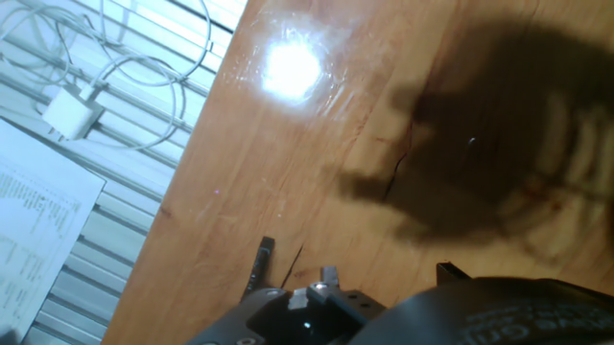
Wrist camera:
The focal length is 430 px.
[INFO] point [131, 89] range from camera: 48 centimeters.
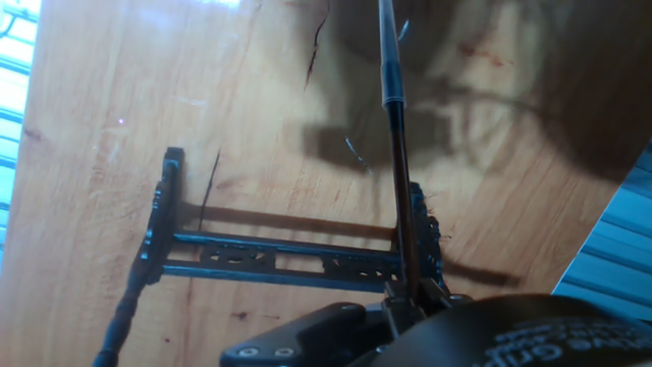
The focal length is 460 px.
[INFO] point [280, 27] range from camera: 41 centimeters.
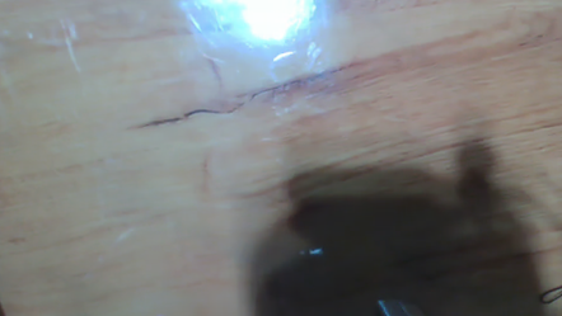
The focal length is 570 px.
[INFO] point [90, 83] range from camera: 41 centimeters.
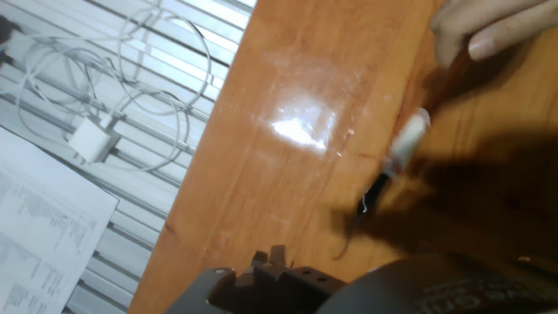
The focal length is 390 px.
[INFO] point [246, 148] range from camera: 48 centimeters.
